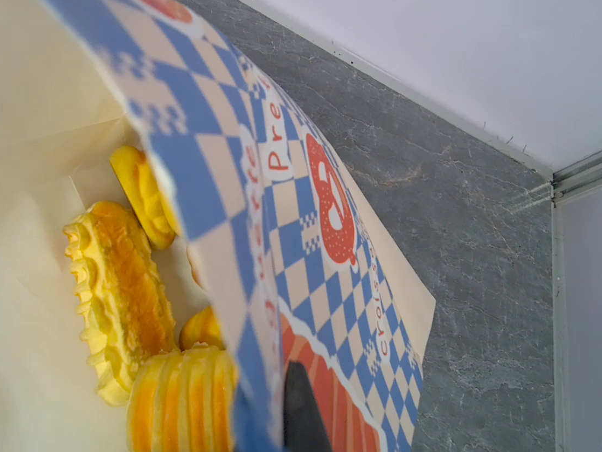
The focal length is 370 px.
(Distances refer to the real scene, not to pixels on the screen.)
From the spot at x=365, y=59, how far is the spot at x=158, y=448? 503 mm
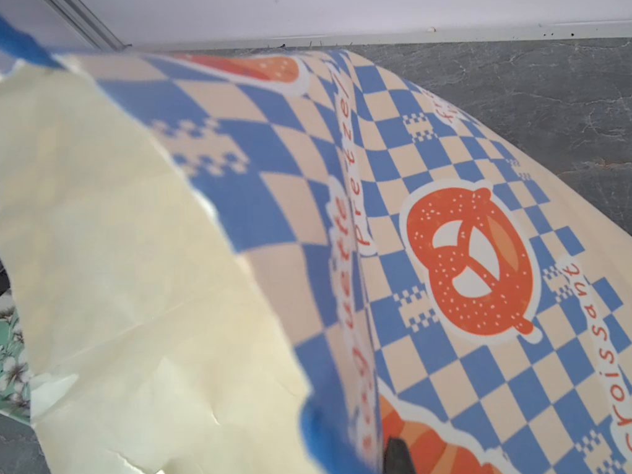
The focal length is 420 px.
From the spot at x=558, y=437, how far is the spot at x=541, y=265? 67 mm
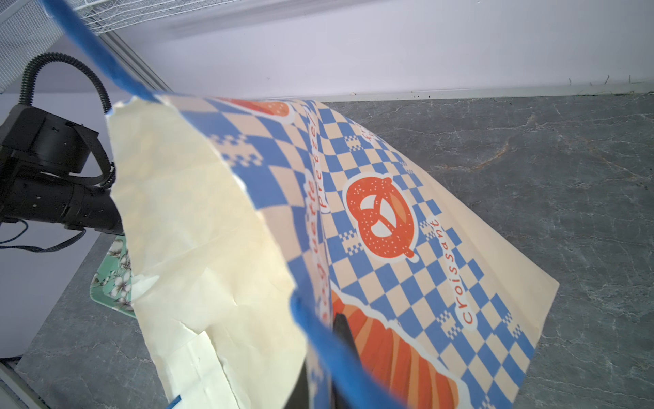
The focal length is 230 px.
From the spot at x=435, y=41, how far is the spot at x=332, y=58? 202 mm
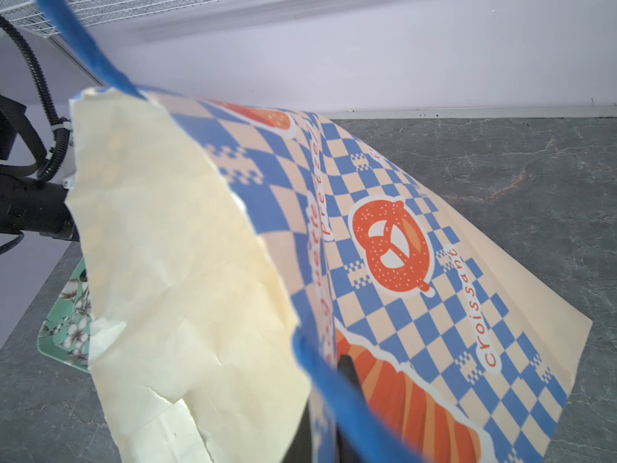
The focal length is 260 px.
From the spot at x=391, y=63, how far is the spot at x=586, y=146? 317 mm
